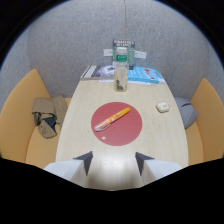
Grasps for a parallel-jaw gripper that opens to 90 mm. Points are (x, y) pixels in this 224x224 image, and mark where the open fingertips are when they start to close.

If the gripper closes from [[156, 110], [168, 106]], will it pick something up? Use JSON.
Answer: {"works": true}

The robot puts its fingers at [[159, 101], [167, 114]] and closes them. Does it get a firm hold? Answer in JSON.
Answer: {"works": true}

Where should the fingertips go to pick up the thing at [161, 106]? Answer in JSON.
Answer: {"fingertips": [[160, 101], [168, 115]]}

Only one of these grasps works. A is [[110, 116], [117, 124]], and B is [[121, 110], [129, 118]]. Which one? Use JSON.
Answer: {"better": "A", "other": "off_balance"}

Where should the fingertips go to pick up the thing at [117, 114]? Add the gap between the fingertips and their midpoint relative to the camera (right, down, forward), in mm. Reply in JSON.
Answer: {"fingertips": [[109, 115], [116, 125]], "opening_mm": 46, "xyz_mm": [4, 26, 290]}

